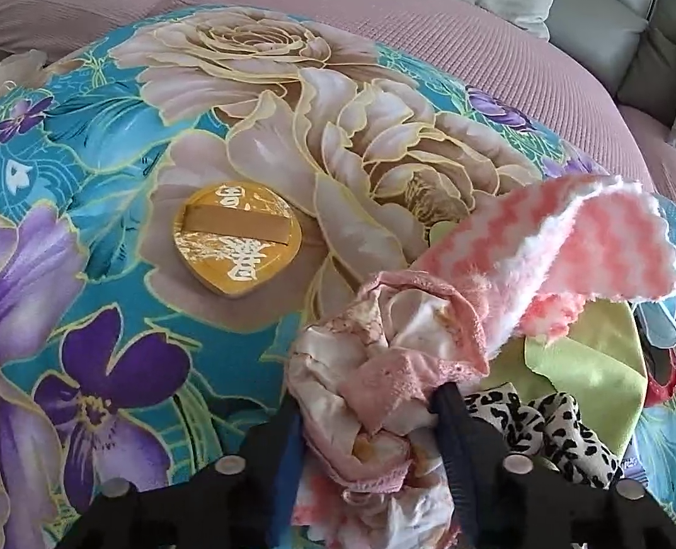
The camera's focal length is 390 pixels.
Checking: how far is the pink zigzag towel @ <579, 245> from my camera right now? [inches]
The camera is 5in from the pink zigzag towel @ <579, 245>.
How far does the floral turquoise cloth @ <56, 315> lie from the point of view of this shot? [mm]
126mm or so.
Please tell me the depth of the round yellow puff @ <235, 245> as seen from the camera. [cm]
I'd estimate 15cm.
